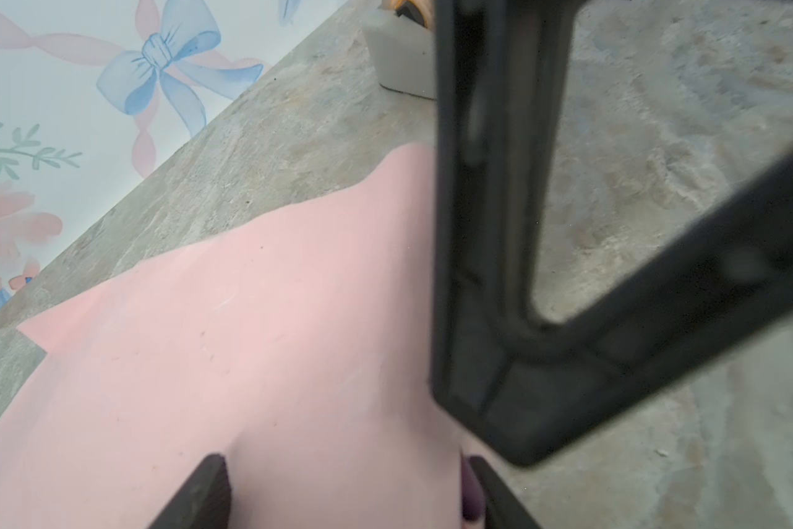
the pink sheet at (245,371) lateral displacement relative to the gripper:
1 inch to the left
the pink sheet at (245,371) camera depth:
4 inches
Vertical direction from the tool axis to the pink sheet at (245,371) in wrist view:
up
